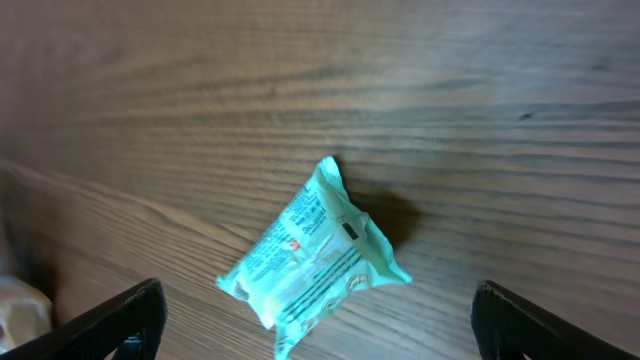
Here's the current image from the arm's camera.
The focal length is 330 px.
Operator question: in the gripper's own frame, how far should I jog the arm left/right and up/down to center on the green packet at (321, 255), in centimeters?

right: 0.2, down: 3.8

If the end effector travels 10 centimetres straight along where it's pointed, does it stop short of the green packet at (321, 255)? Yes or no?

no

